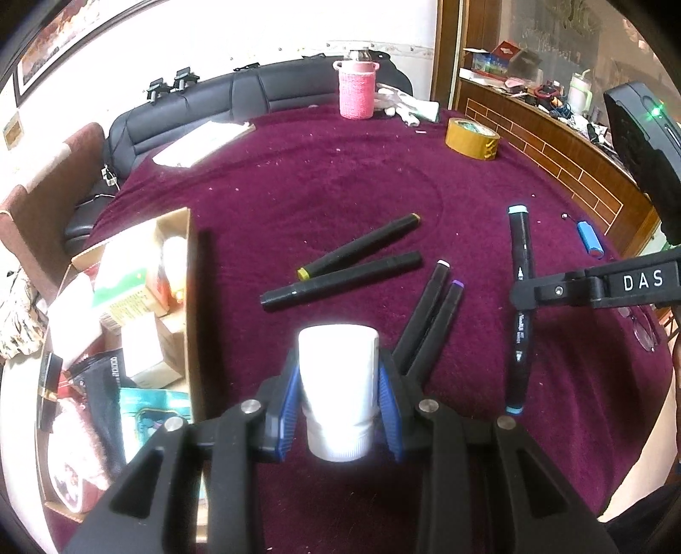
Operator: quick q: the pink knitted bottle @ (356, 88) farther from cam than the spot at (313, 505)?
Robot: Yes.
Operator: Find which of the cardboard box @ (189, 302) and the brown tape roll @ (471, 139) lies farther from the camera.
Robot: The brown tape roll.
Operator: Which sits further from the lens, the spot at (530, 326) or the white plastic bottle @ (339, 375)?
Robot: The spot at (530, 326).
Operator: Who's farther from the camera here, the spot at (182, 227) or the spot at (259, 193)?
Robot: The spot at (259, 193).
